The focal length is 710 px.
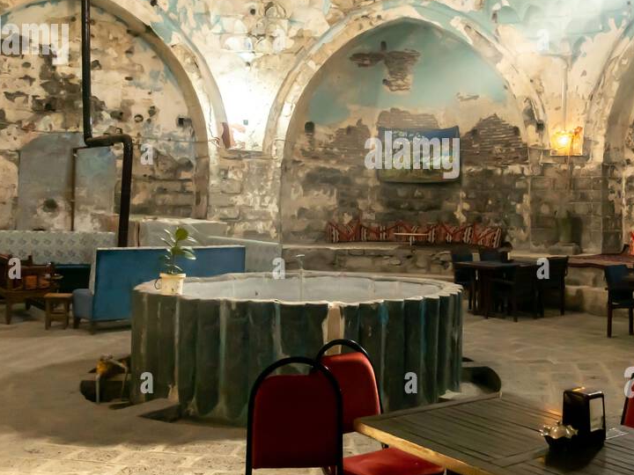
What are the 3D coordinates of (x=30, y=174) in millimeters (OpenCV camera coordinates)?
(-4613, -1051, 12298)

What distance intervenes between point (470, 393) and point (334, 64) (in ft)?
30.8

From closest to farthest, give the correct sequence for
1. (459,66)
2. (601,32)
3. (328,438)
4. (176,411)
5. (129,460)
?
(328,438), (129,460), (176,411), (601,32), (459,66)

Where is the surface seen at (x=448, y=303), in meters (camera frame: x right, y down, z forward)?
(1.02, 0.50, 5.43)

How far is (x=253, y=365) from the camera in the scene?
506cm

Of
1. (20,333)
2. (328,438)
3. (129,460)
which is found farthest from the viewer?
(20,333)

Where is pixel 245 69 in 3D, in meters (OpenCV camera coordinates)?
(-1.27, -3.03, 12.97)

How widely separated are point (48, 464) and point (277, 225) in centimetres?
918

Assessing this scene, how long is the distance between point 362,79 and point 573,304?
21.6 ft

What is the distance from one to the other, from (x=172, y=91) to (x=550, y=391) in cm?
952

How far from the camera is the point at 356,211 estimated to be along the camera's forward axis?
1470 cm

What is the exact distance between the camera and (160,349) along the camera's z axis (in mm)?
5475

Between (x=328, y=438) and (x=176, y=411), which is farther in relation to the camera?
(x=176, y=411)

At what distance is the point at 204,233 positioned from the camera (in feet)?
37.2

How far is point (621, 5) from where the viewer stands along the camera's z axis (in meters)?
11.2

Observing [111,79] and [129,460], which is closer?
[129,460]

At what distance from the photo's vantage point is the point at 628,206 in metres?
12.1

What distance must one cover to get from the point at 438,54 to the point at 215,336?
10434mm

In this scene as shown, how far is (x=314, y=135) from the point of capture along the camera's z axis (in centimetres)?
1452

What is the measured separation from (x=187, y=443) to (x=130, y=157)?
7058 millimetres

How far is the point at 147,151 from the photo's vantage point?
13.1 m

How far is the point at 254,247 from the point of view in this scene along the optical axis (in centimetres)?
1046
